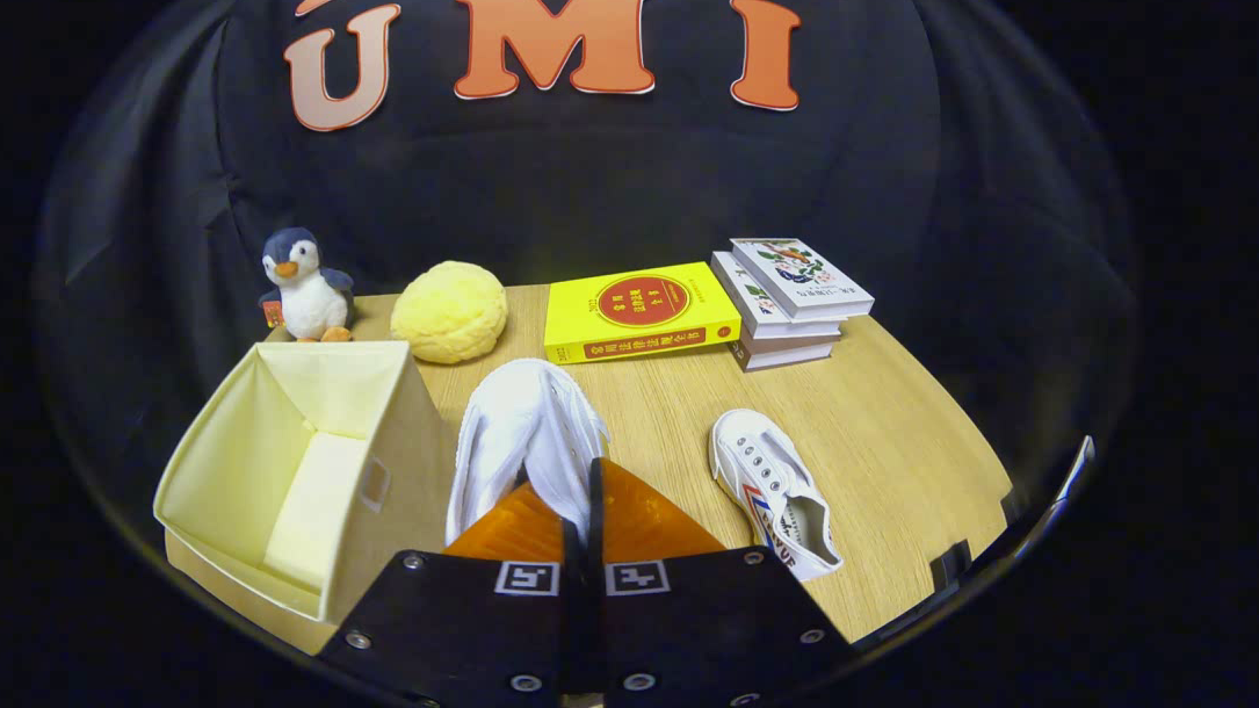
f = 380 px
If the thick yellow book were exchanged with the yellow bun-shaped plush, would the thick yellow book have to travel leftward in the camera's view? yes
A person stands across from the camera looking straight at it. To that person, is the thick yellow book on the right or left side of the yellow bun-shaped plush? left
In a depth map where nearer surfaces are rendered brighter, which of the white canvas shoe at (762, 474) or the yellow bun-shaped plush would appear darker? the yellow bun-shaped plush
Applying a synthetic depth-of-field filter focused right near the lens, which would lose more detail, the white canvas shoe or the yellow bun-shaped plush? the yellow bun-shaped plush
For a narrow frame that holds only half the photo, right or left, which half should go in so the penguin plush toy is excluded? right
Which side border of the image, right or left, has more space between it and the penguin plush toy? right
